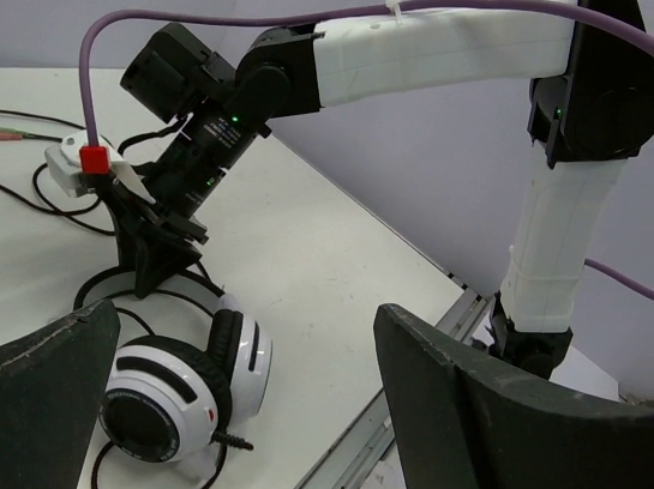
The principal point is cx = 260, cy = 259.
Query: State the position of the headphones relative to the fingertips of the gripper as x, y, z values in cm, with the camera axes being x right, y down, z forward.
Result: [-5.3, 7.6, 17.1]
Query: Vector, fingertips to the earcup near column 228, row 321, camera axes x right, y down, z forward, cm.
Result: [-2.1, 3.4, 23.5]
